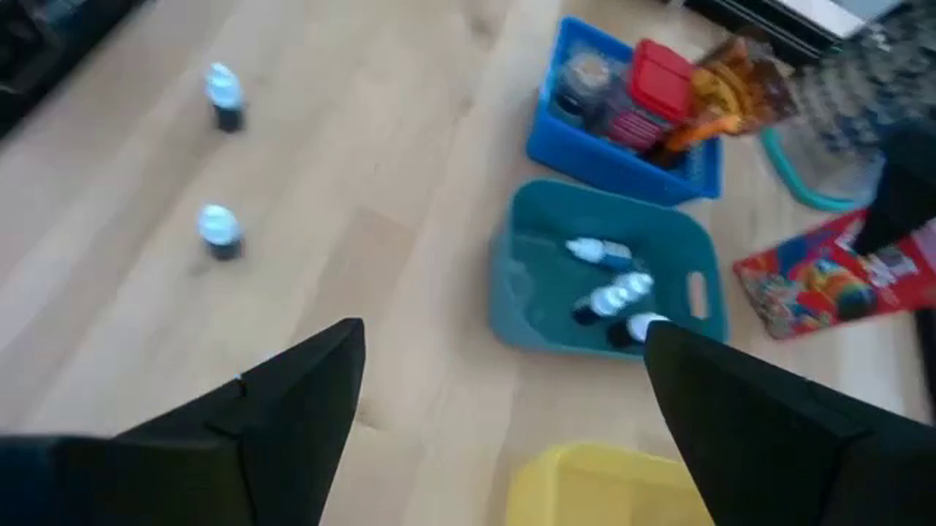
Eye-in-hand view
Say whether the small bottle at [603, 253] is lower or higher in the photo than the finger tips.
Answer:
The small bottle at [603, 253] is higher in the photo.
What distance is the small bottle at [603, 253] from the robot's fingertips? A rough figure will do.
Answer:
Around 10 inches to the small bottle at [603, 253].
